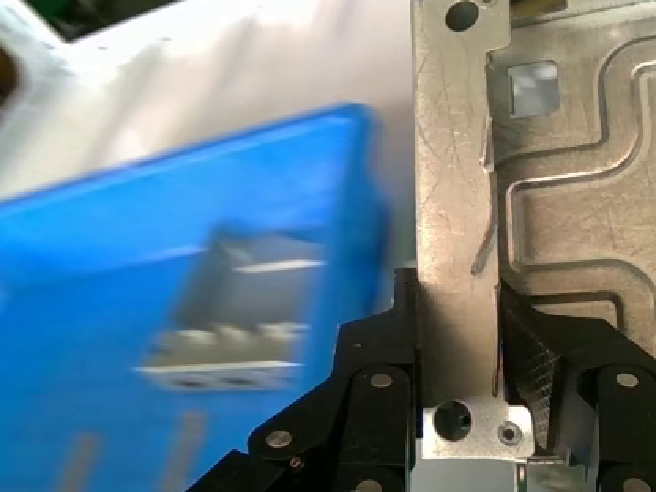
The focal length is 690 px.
Farther one, the spot at column 122, row 68 or the spot at column 123, row 175?
A: the spot at column 123, row 175
B: the spot at column 122, row 68
-> B
So how much further back is the spot at column 251, row 336 than the spot at column 432, row 188, then?
A: 19.3 cm
B: 34.0 cm
C: 60.0 cm
D: 105.9 cm
-> A
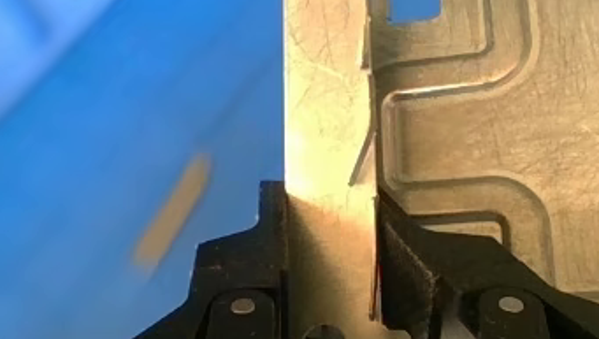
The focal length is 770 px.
Farther one, the spot at column 74, row 76 or the spot at column 39, row 269?
A: the spot at column 74, row 76
B: the spot at column 39, row 269
-> A
So how much further back is the spot at column 85, row 164 than the spot at column 352, row 180, then?
A: 20.9 cm
B: 13.6 cm
-> B
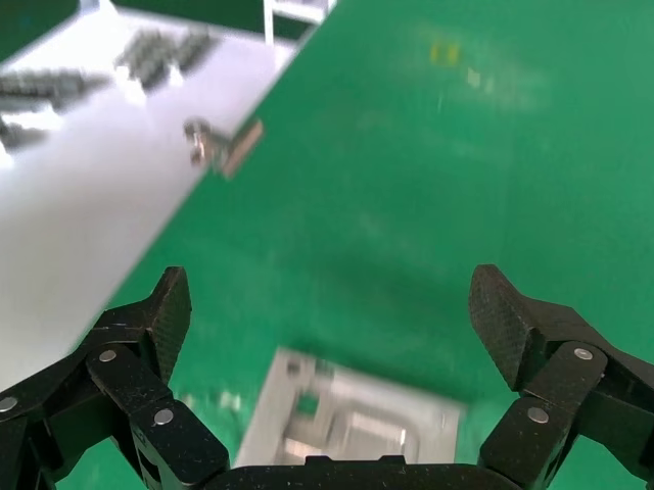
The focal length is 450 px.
Farther one, the spot at column 175, row 454 or the spot at column 611, row 359?
A: the spot at column 175, row 454
B: the spot at column 611, row 359
-> B
So how much further back is the spot at column 132, row 128 than the spot at column 207, row 229, then?
A: 22.3 cm
B: 15.7 cm
-> A
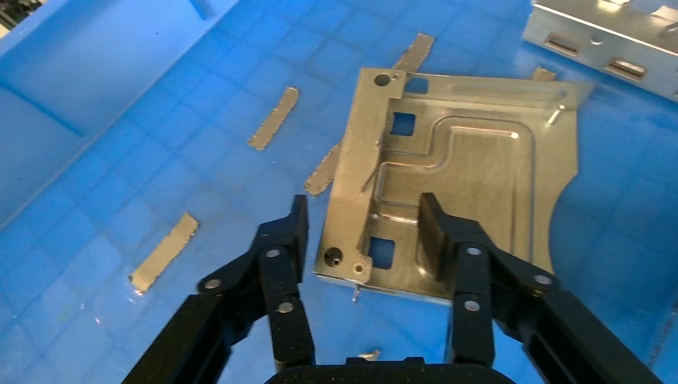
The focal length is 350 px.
Farther one, the spot at column 457, row 188 or the spot at column 157, row 174?
A: the spot at column 457, row 188
B: the spot at column 157, row 174
-> B
So how much further back is the spot at column 77, row 210 than the spot at column 603, row 150, then?
A: 1.9 cm
B: 3.8 cm
C: 7.7 cm
-> B
